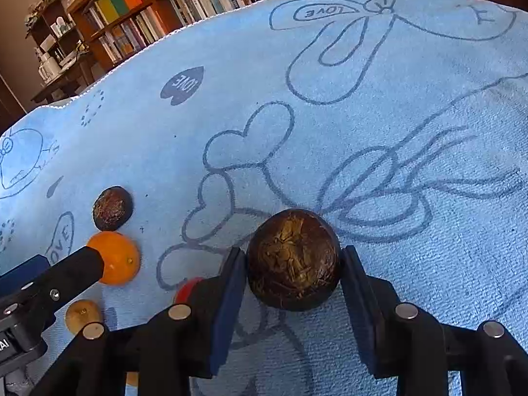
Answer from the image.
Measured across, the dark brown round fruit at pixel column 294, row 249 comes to 1.4 in.
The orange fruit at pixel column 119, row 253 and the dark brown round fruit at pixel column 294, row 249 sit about 4.7 in from each other.
